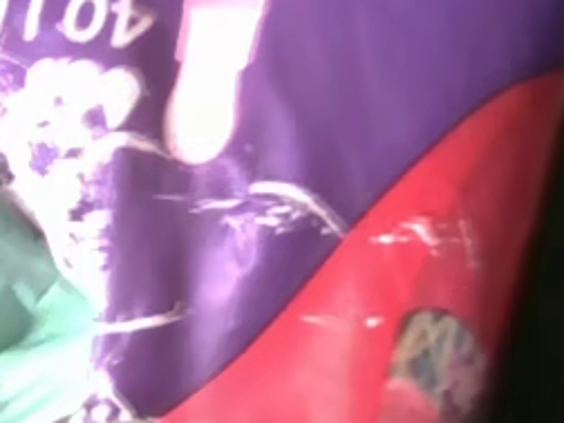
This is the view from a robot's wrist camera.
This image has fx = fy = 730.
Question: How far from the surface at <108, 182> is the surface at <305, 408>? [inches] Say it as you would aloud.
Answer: One inch

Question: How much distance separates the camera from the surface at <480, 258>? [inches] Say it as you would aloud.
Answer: Three inches

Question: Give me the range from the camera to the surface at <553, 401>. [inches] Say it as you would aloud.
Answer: Four inches

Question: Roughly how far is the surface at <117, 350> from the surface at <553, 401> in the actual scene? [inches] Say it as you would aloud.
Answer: Three inches

